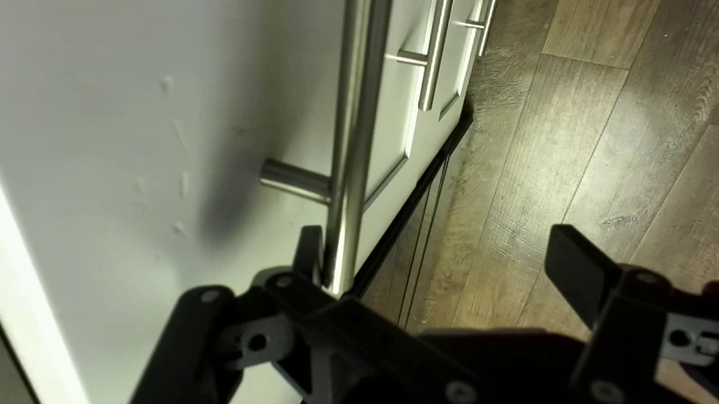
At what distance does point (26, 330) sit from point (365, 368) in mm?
87

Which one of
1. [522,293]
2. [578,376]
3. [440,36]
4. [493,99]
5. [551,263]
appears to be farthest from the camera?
[522,293]

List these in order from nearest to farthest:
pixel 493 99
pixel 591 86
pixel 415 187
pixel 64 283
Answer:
pixel 64 283, pixel 415 187, pixel 591 86, pixel 493 99

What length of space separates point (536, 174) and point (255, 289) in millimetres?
862

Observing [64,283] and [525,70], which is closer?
[64,283]

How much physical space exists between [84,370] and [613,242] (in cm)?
97.5

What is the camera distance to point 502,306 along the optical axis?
1056mm

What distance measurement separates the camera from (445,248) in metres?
1.039

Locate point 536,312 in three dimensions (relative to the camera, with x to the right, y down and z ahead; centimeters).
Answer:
(43.5, 27.4, 102.6)

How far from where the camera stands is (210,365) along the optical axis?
3.43 inches

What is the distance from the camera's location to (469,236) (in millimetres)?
1000

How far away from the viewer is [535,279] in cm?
98.5

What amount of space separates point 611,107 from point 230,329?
33.84 inches

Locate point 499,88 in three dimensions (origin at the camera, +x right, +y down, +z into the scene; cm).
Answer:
(27.8, -23.2, 83.6)

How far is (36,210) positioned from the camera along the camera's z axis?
0.089 metres

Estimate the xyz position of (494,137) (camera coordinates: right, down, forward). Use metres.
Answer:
(0.284, -0.140, 0.881)

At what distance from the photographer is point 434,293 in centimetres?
111.1

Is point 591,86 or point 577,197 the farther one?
point 577,197

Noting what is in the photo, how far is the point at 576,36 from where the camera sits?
2.446ft

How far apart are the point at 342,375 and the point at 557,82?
836 millimetres

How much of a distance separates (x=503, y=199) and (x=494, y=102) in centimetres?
21.9

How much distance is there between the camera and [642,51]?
715 millimetres
